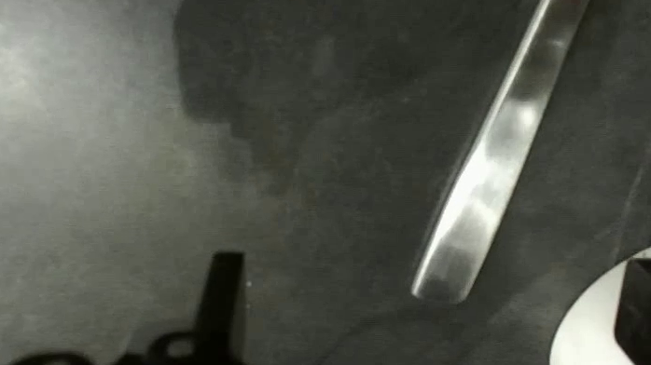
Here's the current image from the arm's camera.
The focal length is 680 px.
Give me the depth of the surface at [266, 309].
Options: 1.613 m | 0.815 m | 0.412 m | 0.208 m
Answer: 0.208 m
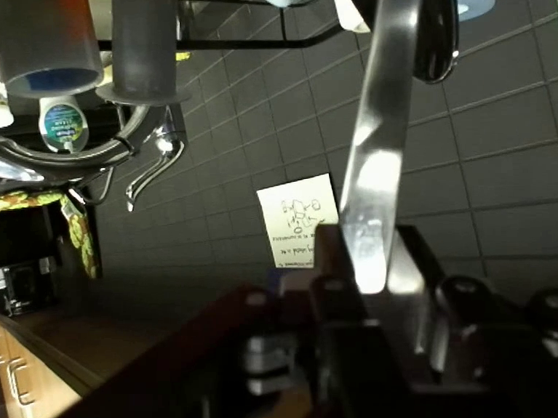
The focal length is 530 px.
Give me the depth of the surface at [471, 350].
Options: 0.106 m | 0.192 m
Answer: 0.106 m
